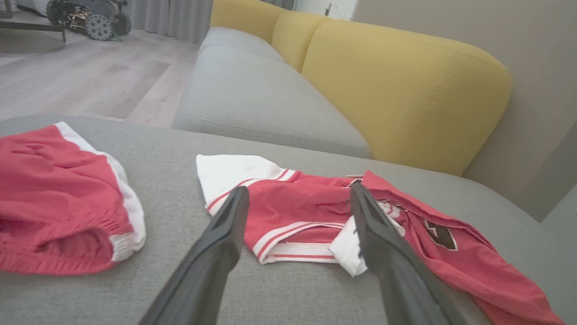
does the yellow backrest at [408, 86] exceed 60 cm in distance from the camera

Yes.

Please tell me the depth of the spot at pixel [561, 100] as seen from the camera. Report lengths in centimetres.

Around 62.9 cm.

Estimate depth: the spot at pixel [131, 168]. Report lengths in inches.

It's 12.8 in away.

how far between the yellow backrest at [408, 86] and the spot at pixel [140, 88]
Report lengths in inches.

Looks like 58.5 in.

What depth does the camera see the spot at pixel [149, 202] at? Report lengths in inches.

Close to 11.1 in.

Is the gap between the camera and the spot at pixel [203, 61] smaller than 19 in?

No.

